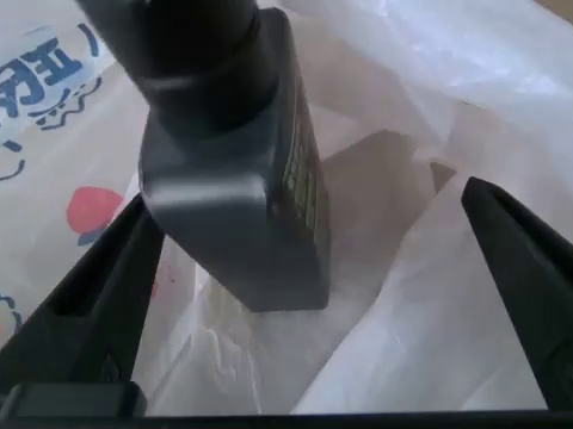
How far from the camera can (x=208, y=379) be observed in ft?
0.524

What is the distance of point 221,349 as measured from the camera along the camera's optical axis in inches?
6.50

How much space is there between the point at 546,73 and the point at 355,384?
116 mm

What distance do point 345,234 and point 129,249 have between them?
0.352 feet

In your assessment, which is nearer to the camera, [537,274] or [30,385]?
[30,385]

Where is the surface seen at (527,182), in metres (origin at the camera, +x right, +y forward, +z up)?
(0.083, 0.135, 0.011)

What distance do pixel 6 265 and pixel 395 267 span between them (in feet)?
0.572

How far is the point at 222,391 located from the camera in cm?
15.6

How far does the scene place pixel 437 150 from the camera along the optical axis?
163mm

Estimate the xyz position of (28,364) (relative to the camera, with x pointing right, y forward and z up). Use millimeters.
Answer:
(-44, 65, -25)

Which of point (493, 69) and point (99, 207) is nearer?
point (493, 69)

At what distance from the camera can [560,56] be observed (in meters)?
0.095

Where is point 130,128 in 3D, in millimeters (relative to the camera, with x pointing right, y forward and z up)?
(-70, 174, 39)

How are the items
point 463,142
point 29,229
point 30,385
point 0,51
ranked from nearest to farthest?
1. point 30,385
2. point 0,51
3. point 463,142
4. point 29,229

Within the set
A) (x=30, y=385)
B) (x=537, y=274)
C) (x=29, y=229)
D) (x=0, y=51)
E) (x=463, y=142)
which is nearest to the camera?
(x=30, y=385)

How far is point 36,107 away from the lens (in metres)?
0.139

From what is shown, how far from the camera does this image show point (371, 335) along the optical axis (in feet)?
0.494

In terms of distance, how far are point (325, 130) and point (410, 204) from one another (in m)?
0.058

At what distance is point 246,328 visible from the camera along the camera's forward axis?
0.552ft

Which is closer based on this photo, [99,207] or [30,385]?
[30,385]

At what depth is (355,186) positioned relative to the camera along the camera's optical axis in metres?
0.186

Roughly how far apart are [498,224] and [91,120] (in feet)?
0.513

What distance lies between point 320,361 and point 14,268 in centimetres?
14.5
